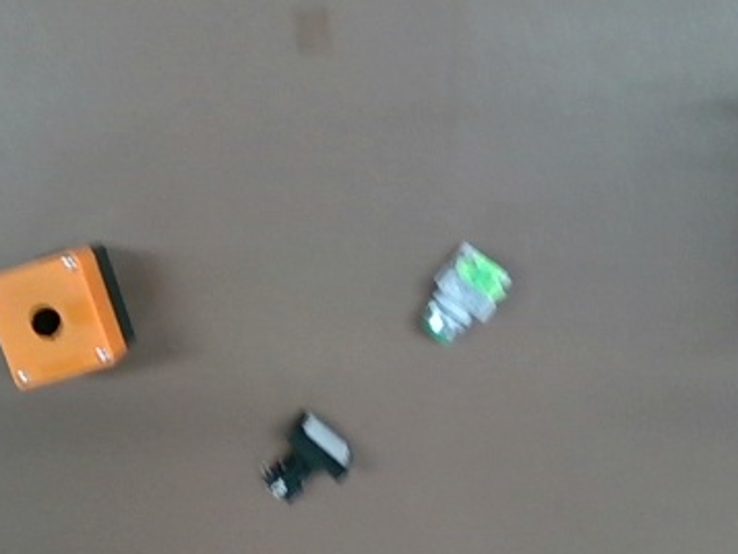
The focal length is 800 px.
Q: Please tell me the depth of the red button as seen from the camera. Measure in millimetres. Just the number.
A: not in the image
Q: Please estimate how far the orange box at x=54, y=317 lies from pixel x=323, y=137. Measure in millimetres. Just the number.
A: 220
